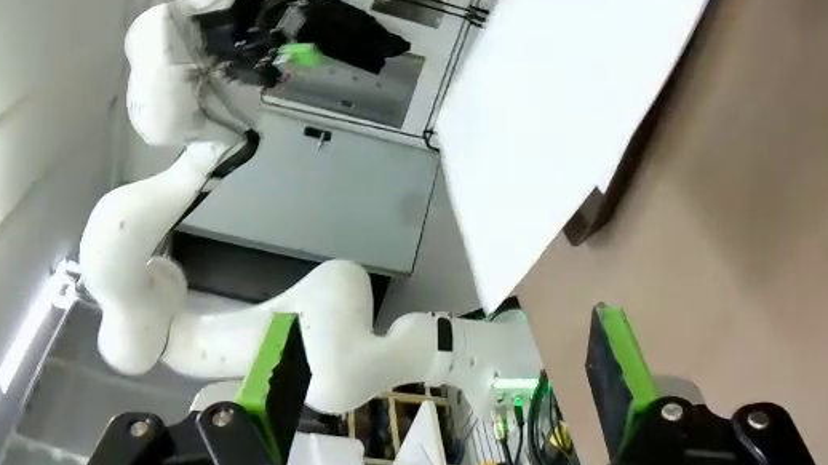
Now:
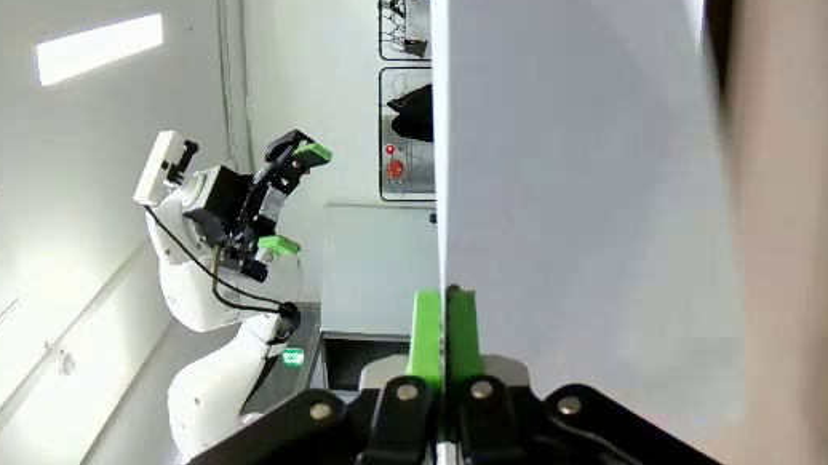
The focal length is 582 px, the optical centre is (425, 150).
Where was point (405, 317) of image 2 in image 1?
[261, 222]
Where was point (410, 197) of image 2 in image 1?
[292, 104]
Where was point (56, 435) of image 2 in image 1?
out of view
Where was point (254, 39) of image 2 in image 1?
out of view
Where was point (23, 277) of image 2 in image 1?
out of view
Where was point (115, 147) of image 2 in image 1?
out of view
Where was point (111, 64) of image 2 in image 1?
out of view
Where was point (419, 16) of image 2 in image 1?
out of view
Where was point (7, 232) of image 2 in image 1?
out of view
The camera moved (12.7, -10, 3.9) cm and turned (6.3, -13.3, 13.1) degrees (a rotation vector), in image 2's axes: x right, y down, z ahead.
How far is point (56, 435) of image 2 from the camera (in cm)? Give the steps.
In image 1: out of view, so can't triangulate
Depth ≈ 201.8 cm
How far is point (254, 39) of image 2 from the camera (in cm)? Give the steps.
In image 1: out of view, so can't triangulate
Depth ≈ 394.1 cm
